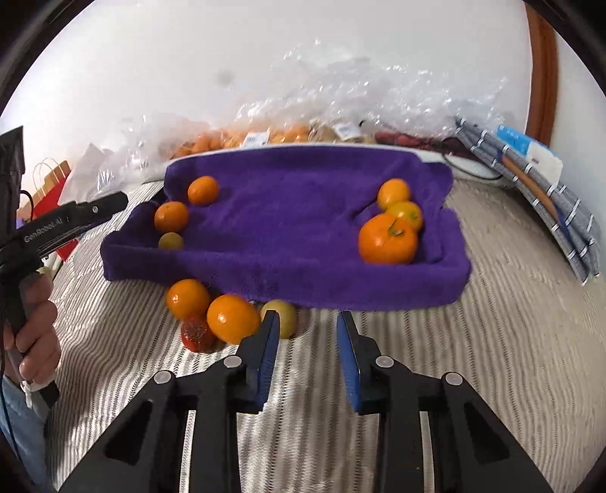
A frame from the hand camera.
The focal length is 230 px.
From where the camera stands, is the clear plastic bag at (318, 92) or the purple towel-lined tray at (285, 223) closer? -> The purple towel-lined tray.
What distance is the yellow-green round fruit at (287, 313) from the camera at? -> ~14.3 cm.
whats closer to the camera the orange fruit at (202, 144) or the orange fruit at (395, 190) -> The orange fruit at (395, 190).
